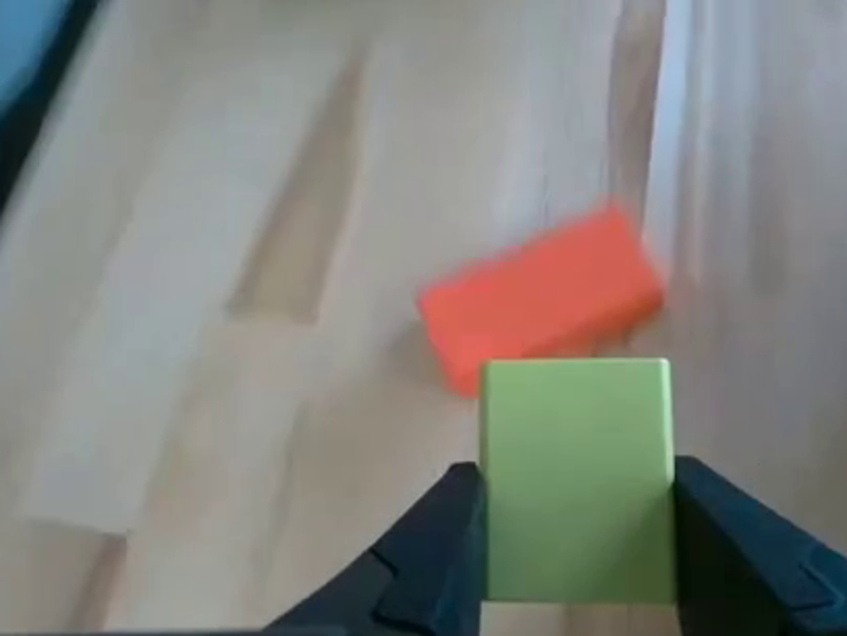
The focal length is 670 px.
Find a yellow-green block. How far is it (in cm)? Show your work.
Location: (578, 412)
Opposite edges: (577, 360), (577, 601)
Span in the image = 601 - 360 = 241 px
Physical span ~ 3.6 cm
Depth = focal length * physical span / span in the image = 670 * 3.6 / 241 = 10.0 cm
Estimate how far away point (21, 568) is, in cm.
18.9
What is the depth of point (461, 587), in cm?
7.5
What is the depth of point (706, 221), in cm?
18.6
